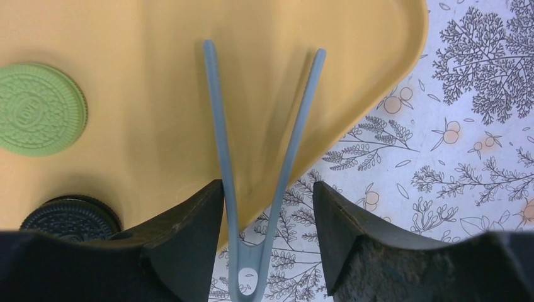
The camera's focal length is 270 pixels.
Which image direction, right or left, takes a centred tool away from the yellow tray at (x=140, y=162)? -> Right
Suppose you trimmed away the right half of the picture. Would most of the green cookie remain? -> Yes
